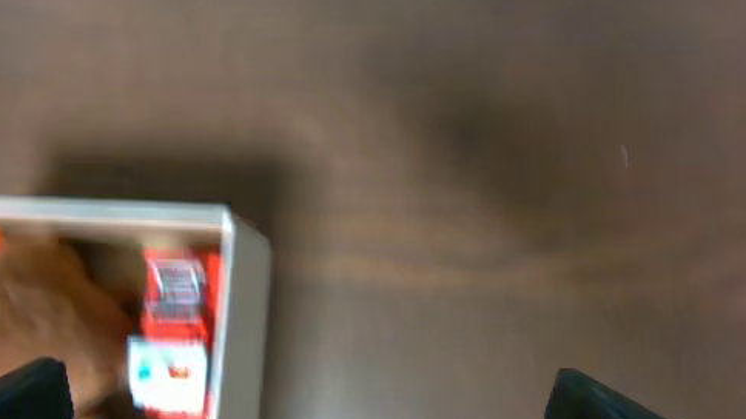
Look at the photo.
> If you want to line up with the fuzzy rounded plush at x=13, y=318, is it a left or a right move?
Left.
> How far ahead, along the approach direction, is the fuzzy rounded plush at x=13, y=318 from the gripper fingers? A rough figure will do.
Around 13 cm.
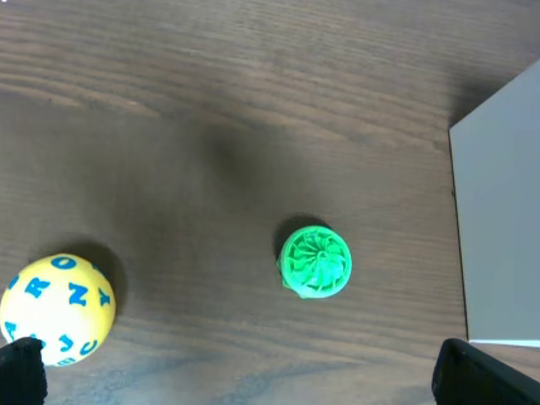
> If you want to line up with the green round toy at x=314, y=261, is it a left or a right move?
Right.
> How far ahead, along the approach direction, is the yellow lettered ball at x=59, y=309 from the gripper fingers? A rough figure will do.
Around 11 cm.
